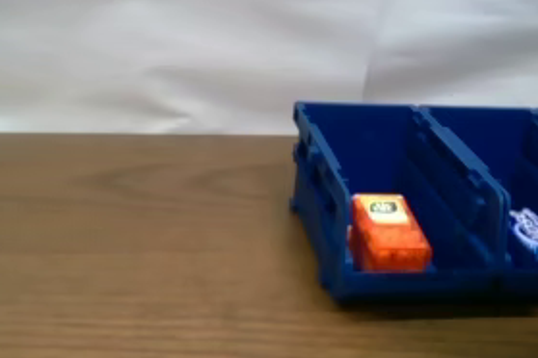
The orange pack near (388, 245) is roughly 1.8 in across.
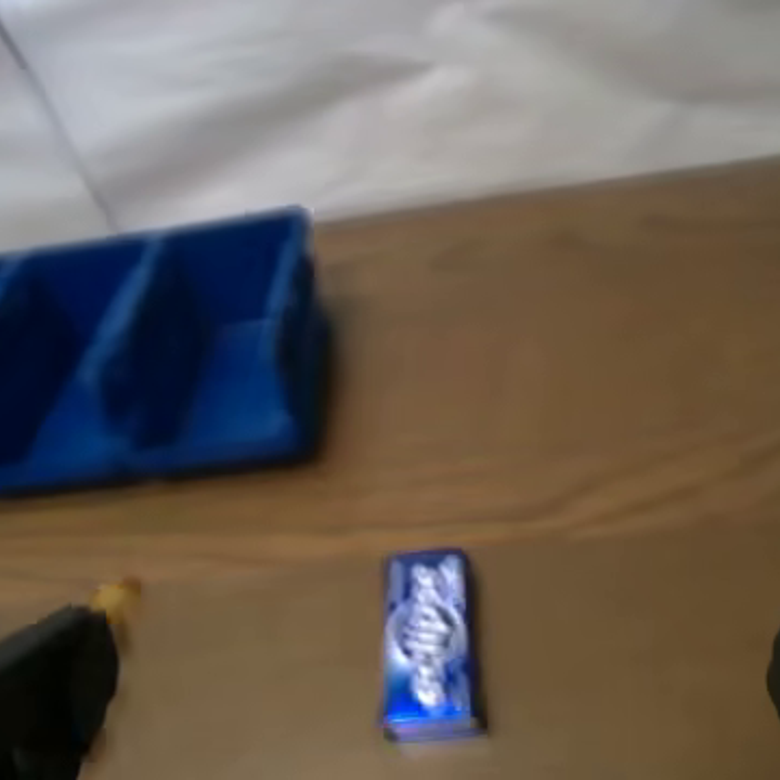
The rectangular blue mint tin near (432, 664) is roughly 1.4 in across.
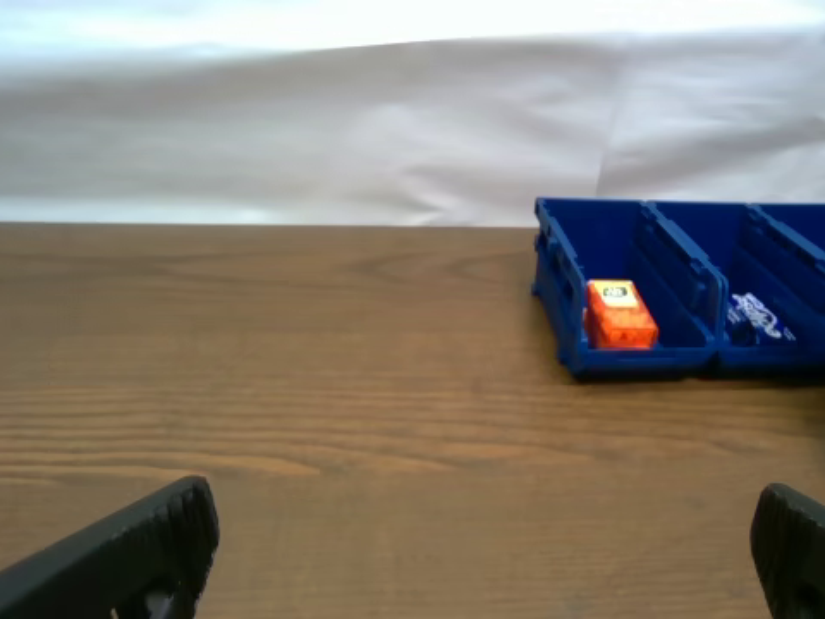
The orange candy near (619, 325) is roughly 1.7 in across.
